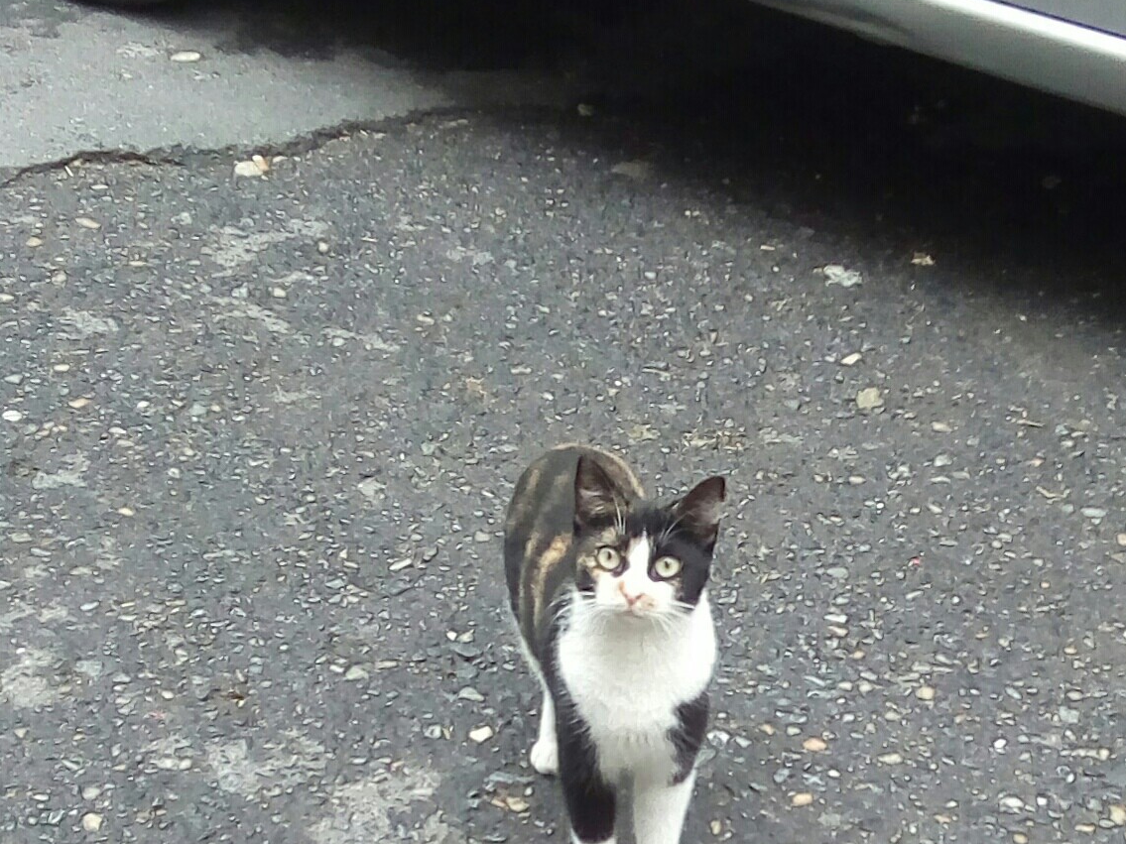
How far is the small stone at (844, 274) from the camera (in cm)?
428.9
